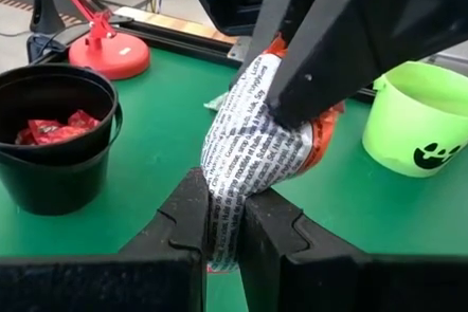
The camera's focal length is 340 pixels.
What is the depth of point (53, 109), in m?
0.423
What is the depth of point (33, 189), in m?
0.335
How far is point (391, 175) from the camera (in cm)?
48.2
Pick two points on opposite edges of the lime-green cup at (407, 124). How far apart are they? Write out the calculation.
True size ~ 17.7 cm
Endpoints: (372, 157), (463, 75)
Size in the image = sqrt((463 - 372)**2 + (157 - 75)**2) = 122 px
